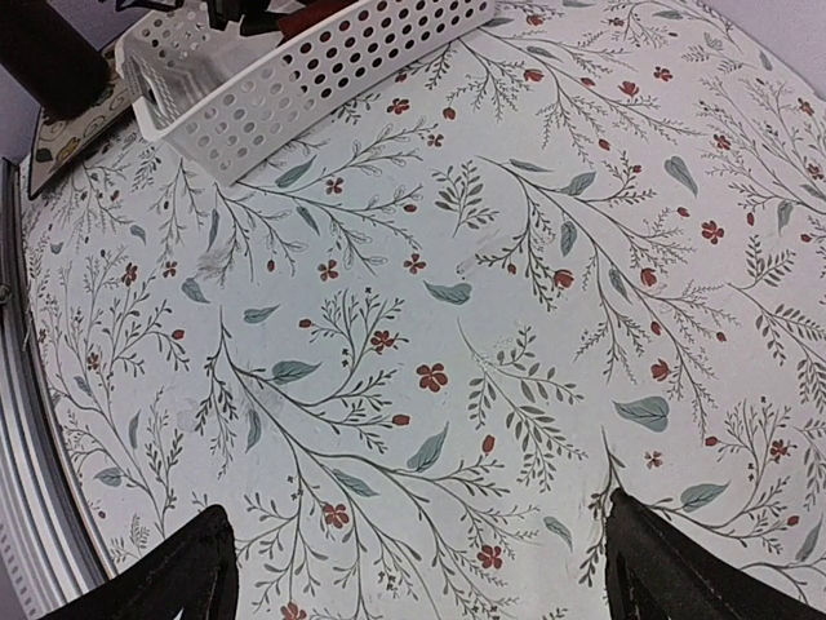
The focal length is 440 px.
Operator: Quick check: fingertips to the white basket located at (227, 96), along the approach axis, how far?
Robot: Ignoring sideways offset, the white basket is ahead of the fingertips along the gripper's axis by 20.5 centimetres.
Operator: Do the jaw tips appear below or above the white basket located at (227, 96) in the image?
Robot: In the image, the jaw tips are below the white basket located at (227, 96).
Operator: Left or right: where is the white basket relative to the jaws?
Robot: For alignment with the white basket, the direction of travel is left.
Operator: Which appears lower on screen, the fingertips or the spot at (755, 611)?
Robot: In the image, the spot at (755, 611) appears lower than the fingertips.
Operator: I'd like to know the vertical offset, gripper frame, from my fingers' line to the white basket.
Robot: In the tool frame, the up-or-down offset from the tool line to the white basket is 10.5 centimetres up.
